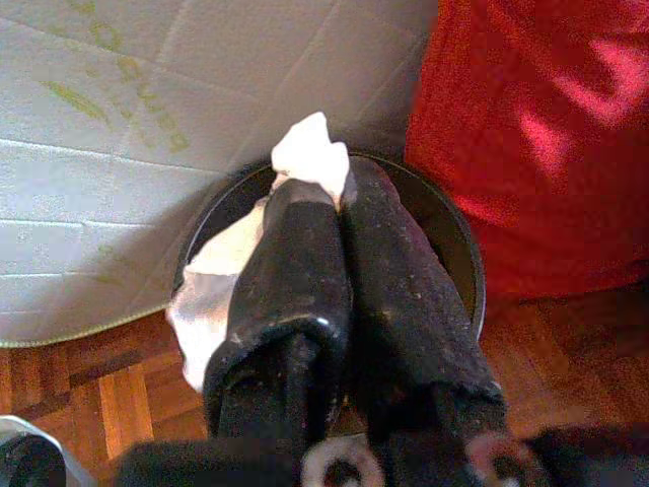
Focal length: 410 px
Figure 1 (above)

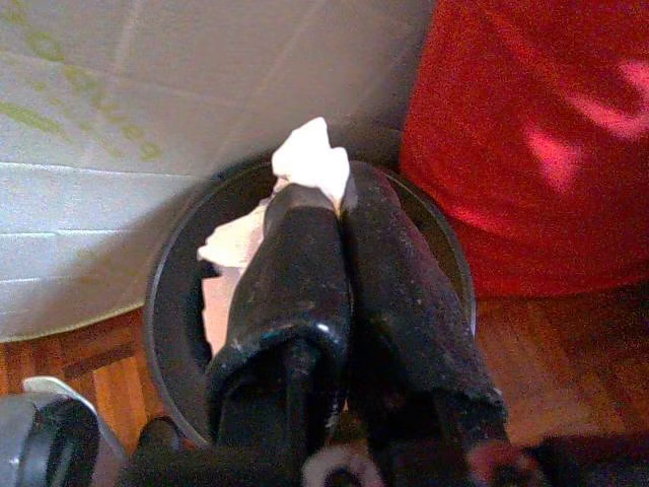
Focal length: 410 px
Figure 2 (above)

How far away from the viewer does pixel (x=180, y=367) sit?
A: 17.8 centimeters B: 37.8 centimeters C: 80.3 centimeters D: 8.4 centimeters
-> B
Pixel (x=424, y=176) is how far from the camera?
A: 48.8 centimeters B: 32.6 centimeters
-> B
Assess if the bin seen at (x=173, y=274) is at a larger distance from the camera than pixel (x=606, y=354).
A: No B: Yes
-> A
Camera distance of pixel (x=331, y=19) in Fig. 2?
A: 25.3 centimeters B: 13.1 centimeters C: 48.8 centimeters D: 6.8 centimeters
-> A
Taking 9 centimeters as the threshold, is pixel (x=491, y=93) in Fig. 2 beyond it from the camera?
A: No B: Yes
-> B
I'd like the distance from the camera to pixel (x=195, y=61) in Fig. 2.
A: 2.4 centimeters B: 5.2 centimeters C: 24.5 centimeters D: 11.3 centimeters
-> C
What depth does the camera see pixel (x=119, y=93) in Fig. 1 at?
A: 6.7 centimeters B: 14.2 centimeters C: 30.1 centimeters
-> C
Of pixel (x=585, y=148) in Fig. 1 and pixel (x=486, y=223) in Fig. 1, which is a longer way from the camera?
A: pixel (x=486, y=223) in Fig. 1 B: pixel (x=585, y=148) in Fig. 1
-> A
